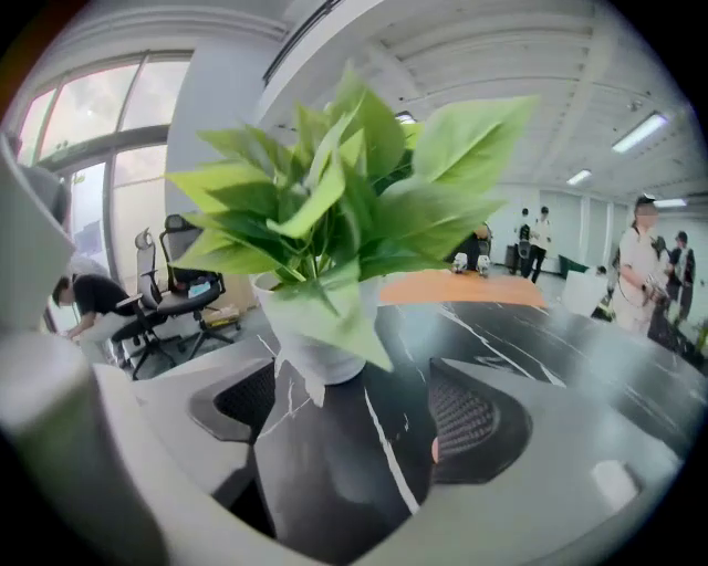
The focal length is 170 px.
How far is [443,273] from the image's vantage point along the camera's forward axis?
1.430 m

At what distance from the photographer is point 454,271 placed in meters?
1.363

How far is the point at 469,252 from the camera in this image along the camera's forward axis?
4.747ft

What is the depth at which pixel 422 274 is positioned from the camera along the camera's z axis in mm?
1453

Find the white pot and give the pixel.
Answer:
(322,360)
